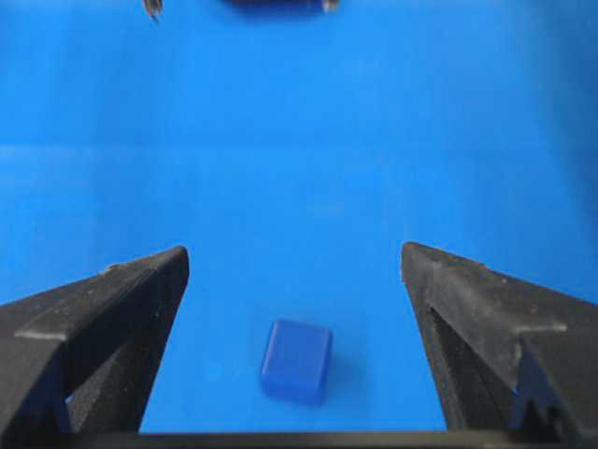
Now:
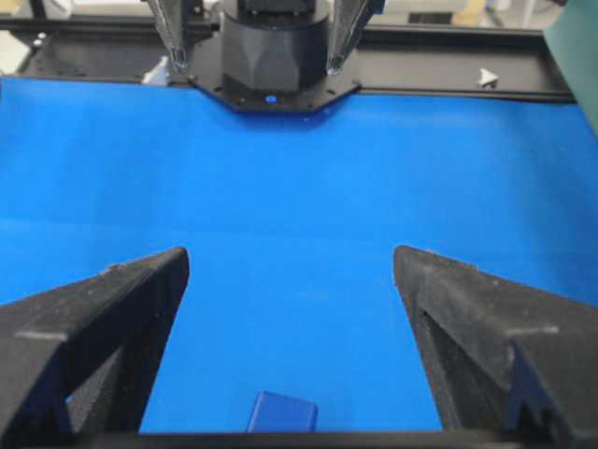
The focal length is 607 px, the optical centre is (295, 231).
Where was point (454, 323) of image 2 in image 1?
on the gripper
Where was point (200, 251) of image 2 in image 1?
[206, 170]
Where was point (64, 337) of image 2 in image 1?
on the gripper
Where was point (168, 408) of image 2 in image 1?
[186, 337]
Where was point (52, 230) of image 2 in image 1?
[54, 157]
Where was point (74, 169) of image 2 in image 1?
[69, 87]
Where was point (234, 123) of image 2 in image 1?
[233, 21]
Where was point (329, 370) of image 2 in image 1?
[343, 290]
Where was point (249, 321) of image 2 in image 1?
[261, 243]
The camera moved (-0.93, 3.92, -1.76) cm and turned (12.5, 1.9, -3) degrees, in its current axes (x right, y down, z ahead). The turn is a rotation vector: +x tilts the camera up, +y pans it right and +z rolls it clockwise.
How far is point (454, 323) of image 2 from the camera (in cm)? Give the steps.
Same point in image 1: it moves with the camera, so can't triangulate
Depth by eye ≈ 11.2 cm
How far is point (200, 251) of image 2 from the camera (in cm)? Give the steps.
Same point in image 1: (206, 170)
Lens distortion: small
Corrected for the turn = (206, 170) rotated by (-12.5, -1.9, 3) degrees = (185, 298)
Shift in y = 298 − 251 = 47 px
Pixels from centre = 298 − 231 = 67 px
Depth = (focal length × move down − pixels from centre × move ahead) / shift = (607 × 3.92 − 67 × (-1.76)) / 47 = (2379.44 − (-117.92)) / 47 = 2497.36 / 47 = 53.1 cm
